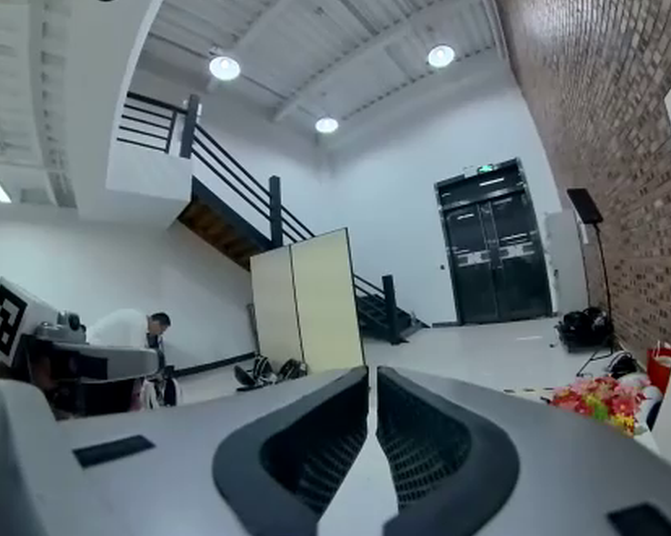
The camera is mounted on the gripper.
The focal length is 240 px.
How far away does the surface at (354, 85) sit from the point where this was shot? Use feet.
16.6 ft.

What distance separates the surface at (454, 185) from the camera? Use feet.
15.8 ft.

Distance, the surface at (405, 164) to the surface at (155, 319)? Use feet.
18.6 ft.

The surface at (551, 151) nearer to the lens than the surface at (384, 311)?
Yes.

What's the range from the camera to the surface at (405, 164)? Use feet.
18.0 ft.

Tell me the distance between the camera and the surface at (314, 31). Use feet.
11.6 ft.

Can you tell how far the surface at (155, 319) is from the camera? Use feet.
7.4 ft.

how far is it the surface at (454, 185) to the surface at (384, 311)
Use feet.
10.4 ft.

